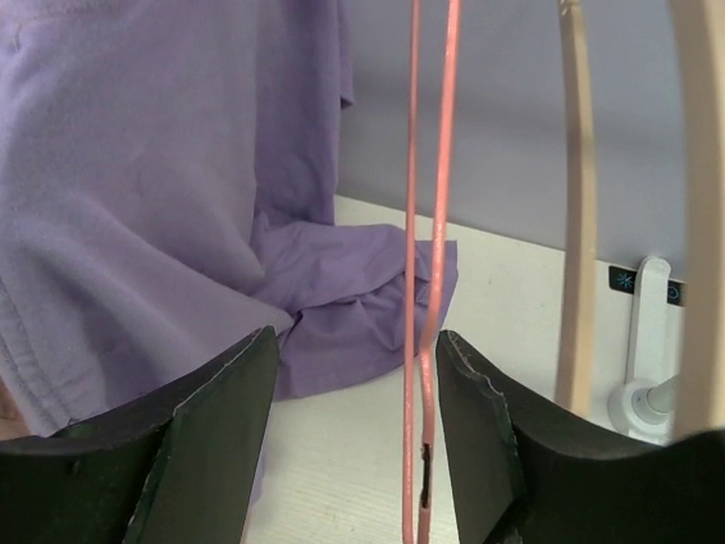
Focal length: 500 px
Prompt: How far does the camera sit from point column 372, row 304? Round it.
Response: 52 cm

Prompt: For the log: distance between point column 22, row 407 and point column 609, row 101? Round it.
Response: 47 cm

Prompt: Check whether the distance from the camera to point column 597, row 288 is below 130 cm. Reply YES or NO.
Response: YES

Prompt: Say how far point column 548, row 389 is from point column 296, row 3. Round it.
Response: 42 cm

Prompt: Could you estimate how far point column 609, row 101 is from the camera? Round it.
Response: 43 cm

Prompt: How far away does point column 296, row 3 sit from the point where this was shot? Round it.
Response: 36 cm

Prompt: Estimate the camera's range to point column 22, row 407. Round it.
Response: 16 cm

